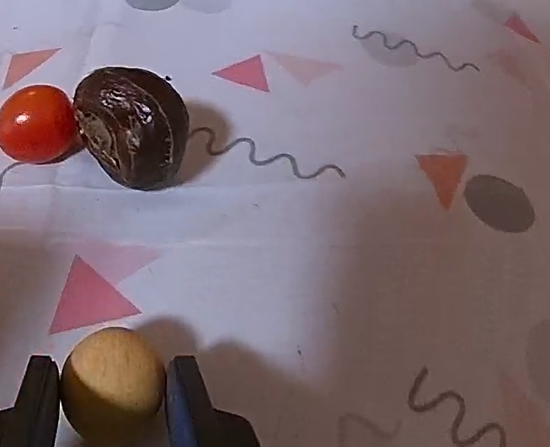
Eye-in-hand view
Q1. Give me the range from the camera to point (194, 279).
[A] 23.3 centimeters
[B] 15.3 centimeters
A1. B

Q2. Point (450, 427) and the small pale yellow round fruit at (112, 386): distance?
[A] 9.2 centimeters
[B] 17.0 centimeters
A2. A

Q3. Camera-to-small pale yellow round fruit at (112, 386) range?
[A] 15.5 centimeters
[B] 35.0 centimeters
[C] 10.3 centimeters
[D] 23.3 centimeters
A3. C

